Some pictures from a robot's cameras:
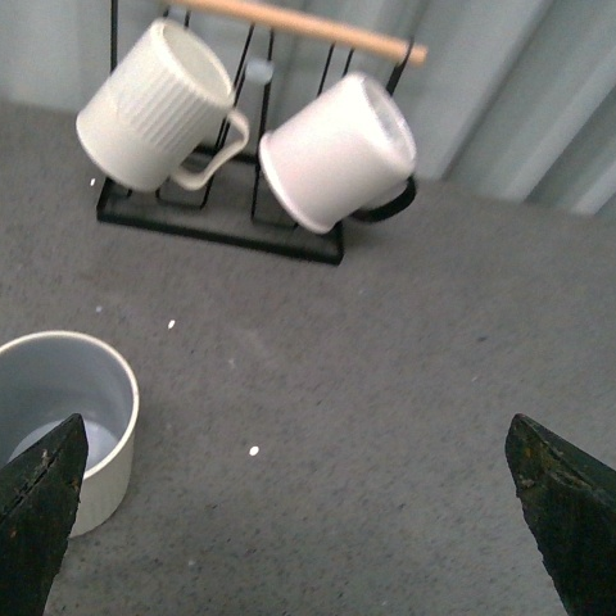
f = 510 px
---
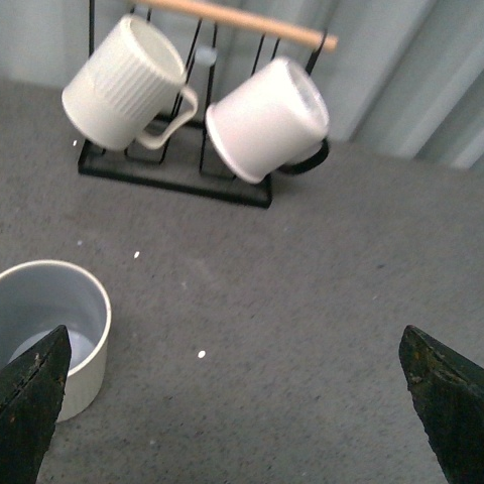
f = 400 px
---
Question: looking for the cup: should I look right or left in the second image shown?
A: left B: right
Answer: A

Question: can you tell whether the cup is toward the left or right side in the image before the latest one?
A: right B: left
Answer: B

